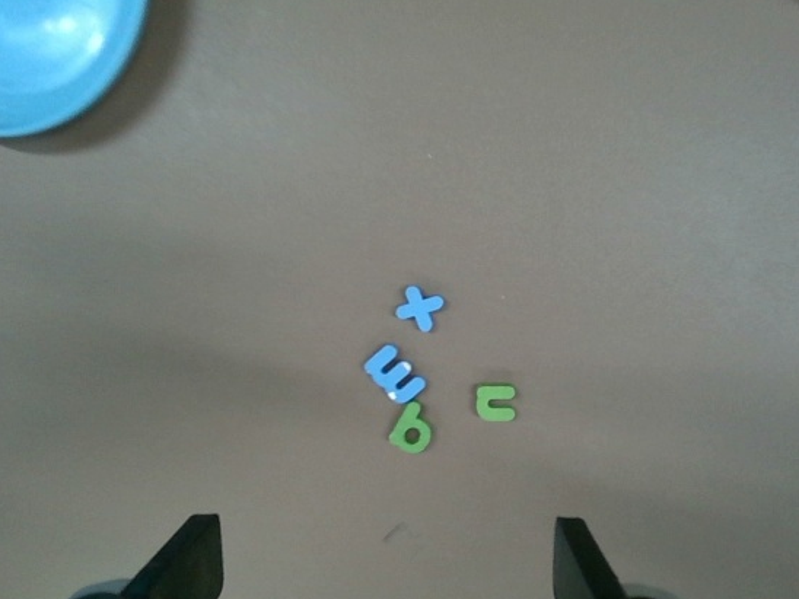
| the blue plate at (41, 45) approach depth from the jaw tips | 19.6 cm |
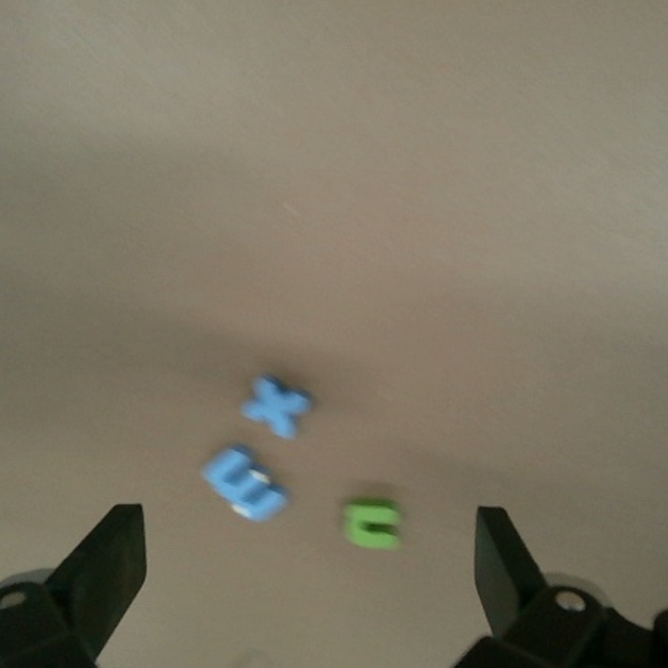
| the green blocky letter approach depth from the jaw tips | 11.6 cm |
